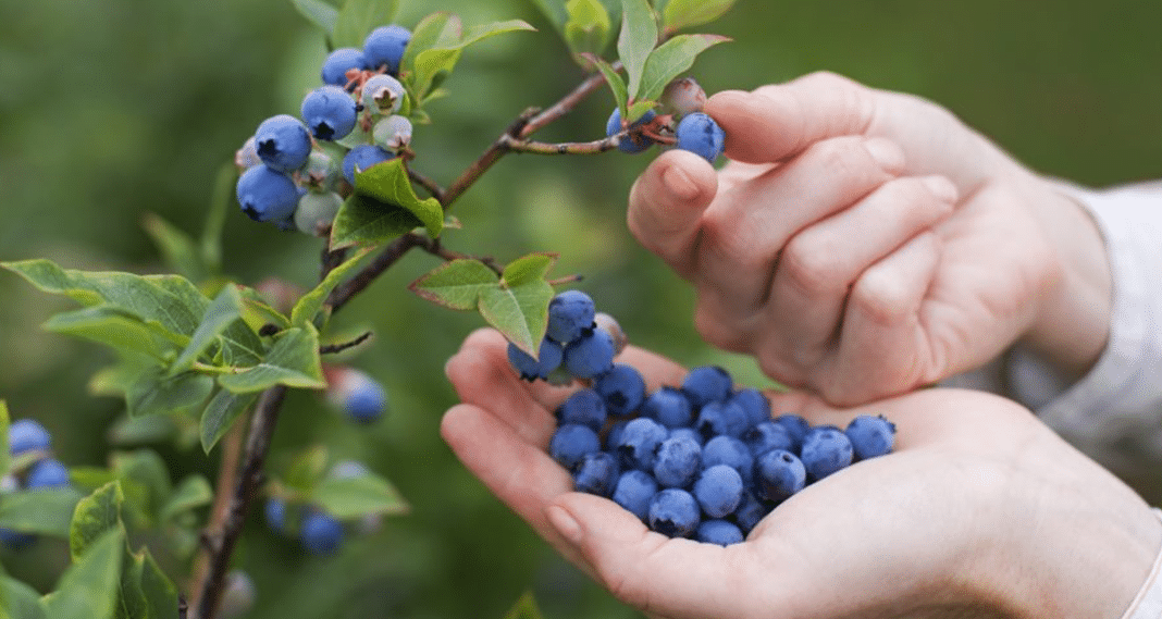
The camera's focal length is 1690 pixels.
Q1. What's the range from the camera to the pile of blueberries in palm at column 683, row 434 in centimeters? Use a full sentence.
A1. Seen from the camera, the pile of blueberries in palm at column 683, row 434 lies at a depth of 50.8 cm.

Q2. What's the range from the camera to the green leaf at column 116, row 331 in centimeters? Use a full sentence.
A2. Seen from the camera, the green leaf at column 116, row 331 lies at a depth of 40.5 cm.

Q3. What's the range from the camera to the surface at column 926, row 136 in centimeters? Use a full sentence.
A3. Seen from the camera, the surface at column 926, row 136 lies at a depth of 62.4 cm.

